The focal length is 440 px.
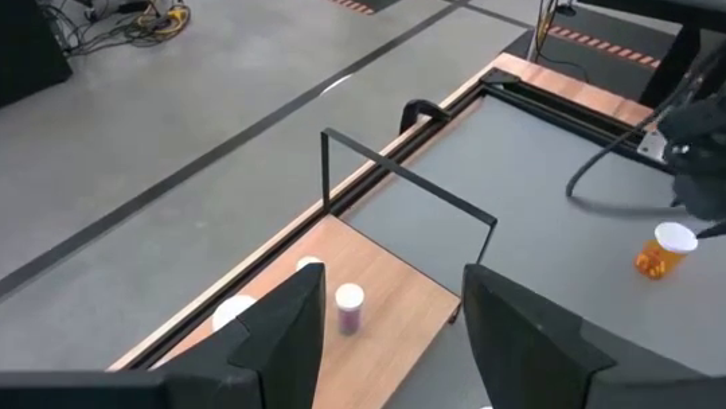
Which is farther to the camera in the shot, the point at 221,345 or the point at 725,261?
the point at 725,261

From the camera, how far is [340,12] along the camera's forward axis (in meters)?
2.801

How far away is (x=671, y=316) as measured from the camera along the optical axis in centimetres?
52.9

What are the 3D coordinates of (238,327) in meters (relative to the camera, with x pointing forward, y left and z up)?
(0.071, 0.020, -0.020)

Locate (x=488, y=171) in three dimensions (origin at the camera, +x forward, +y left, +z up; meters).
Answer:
(0.694, -0.199, 0.052)

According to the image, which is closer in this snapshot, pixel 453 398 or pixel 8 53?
pixel 453 398

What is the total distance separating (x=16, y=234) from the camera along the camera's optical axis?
1606 millimetres

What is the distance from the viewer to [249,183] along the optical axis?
1798mm

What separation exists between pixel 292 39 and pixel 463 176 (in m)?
2.180

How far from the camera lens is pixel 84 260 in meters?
1.538

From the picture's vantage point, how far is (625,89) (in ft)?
7.229

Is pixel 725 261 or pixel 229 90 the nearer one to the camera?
pixel 725 261

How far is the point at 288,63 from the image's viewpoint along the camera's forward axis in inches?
94.64

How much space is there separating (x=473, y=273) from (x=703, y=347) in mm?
566

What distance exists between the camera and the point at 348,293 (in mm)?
421

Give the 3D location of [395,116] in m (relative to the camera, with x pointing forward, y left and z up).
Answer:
(2.092, -0.157, 0.421)

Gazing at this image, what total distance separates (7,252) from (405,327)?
1.732 m

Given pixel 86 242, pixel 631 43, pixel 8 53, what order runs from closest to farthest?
pixel 86 242, pixel 8 53, pixel 631 43

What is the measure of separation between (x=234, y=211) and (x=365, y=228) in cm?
119.5

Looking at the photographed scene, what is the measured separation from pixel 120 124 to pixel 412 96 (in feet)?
4.661

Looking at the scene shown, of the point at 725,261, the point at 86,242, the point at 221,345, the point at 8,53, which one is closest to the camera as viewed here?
the point at 221,345

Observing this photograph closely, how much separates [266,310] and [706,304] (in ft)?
2.132

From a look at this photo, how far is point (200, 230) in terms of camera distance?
1.633m
